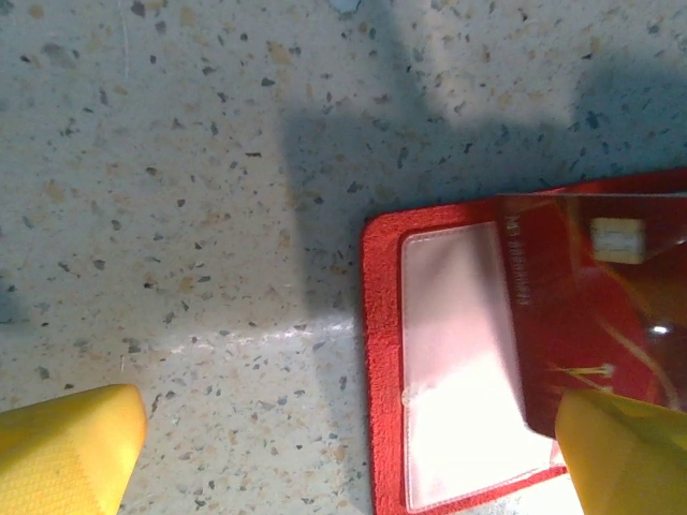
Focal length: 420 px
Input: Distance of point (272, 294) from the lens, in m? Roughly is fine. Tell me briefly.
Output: Point (272, 294) has a depth from the camera of 0.10 meters.
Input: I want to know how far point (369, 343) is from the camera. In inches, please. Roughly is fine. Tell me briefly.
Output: From the viewpoint of this photo, point (369, 343) is 4 inches away.
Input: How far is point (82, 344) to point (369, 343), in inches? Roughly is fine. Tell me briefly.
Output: The estimated distance from point (369, 343) to point (82, 344) is 3 inches.
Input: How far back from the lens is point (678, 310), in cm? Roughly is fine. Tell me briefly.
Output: From where the picture was taken, point (678, 310) is about 8 centimeters away.
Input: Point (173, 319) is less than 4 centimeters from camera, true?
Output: no
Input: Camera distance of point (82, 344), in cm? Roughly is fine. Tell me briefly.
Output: Point (82, 344) has a depth from the camera of 9 centimeters.
